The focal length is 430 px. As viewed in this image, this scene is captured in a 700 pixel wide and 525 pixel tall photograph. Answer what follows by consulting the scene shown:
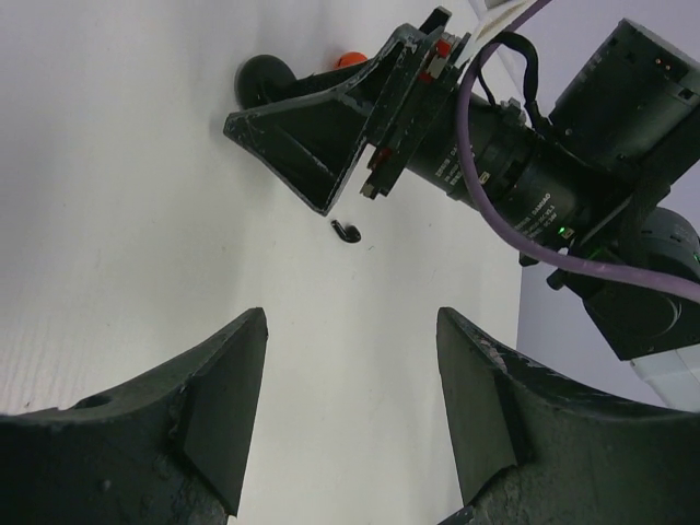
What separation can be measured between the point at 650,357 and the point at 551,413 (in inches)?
8.75

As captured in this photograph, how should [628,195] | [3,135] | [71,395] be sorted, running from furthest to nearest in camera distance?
[628,195], [71,395], [3,135]

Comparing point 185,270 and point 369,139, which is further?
point 185,270

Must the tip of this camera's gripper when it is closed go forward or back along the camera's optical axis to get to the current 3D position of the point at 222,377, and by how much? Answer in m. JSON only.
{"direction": "back", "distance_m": 0.050}

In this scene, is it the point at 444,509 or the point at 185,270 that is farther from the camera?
the point at 444,509

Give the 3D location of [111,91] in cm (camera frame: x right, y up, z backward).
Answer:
(-12.7, 8.8, -21.7)

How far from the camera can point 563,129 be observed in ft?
0.73

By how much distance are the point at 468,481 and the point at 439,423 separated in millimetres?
456

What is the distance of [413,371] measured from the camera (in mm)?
480

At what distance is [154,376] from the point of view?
89 millimetres

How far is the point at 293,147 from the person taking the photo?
0.24 m

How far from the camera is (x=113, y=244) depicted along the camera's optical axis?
0.722ft

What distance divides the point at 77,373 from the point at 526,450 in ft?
0.70

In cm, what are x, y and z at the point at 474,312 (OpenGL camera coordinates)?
(17.2, -7.4, -62.5)

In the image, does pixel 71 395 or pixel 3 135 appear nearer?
pixel 3 135

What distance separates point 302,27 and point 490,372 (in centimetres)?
32.3

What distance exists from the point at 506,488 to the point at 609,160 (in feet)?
0.63

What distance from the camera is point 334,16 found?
0.36m

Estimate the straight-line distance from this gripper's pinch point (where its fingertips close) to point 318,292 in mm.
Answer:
203

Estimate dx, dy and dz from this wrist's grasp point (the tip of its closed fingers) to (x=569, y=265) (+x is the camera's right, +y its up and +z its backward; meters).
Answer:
(0.105, 0.017, -0.057)

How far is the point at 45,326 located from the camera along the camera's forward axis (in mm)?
196

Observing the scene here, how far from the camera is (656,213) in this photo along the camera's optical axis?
0.25 meters

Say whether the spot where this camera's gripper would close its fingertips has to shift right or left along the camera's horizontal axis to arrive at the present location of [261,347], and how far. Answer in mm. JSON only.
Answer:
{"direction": "left", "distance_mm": 30}

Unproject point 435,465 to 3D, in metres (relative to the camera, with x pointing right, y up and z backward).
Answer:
(0.098, -0.254, -0.528)

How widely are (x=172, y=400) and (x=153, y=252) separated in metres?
0.18

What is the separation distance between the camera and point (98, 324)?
21.5 centimetres

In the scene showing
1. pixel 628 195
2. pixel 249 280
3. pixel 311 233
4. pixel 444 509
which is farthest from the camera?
pixel 444 509
